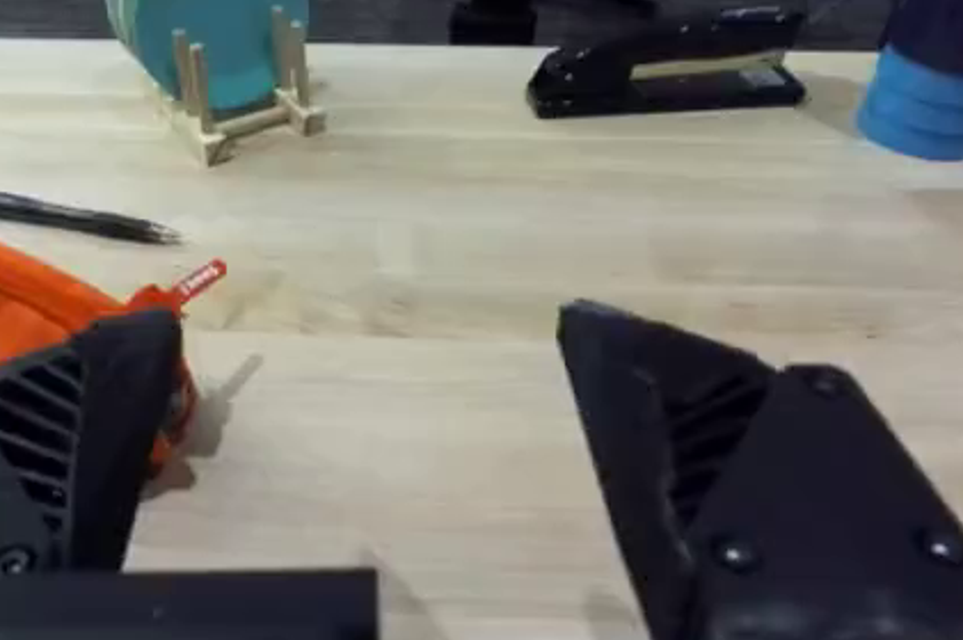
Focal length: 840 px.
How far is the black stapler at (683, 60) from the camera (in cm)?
55.4
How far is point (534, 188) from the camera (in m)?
0.49
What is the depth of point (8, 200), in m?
0.48
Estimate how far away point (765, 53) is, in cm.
54.3
